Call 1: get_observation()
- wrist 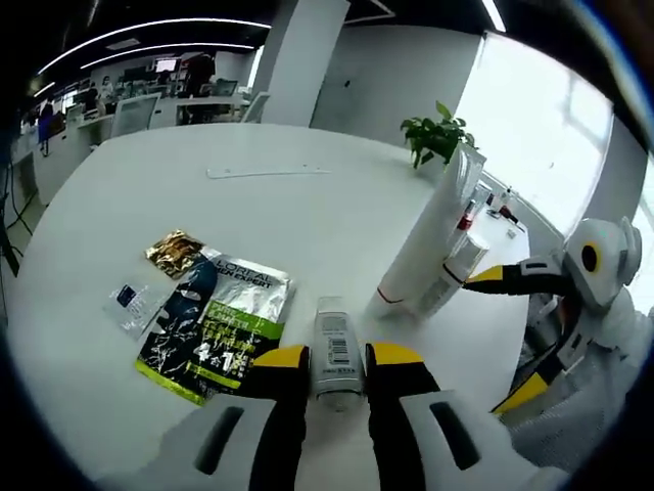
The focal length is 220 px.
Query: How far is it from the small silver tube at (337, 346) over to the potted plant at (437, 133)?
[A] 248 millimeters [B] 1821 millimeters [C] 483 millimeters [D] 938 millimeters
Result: D
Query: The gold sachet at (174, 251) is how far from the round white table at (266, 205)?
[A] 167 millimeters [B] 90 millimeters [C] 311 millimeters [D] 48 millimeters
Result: A
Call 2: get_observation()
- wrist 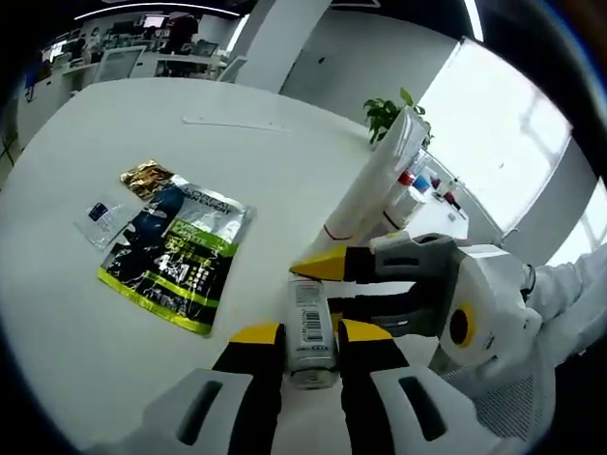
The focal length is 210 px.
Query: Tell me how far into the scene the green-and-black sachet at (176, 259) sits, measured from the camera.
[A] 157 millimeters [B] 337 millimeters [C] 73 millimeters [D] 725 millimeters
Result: A
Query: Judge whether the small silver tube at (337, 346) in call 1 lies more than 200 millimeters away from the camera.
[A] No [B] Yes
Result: A
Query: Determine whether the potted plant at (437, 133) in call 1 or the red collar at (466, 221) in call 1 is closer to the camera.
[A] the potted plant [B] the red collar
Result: B
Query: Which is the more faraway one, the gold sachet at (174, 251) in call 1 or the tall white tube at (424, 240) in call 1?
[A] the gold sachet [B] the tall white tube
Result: A
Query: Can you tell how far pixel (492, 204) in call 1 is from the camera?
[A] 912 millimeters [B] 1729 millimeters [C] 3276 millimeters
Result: A
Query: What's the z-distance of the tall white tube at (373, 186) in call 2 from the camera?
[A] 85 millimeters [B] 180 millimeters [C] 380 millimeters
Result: B
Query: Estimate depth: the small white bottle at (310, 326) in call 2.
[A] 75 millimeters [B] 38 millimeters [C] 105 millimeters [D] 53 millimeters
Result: C
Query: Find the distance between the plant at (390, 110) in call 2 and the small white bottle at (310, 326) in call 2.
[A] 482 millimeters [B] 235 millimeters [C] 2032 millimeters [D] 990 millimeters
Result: D
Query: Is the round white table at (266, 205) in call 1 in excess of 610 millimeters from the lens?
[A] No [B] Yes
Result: A
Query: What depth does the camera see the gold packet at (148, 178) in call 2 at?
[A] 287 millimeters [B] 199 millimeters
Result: B
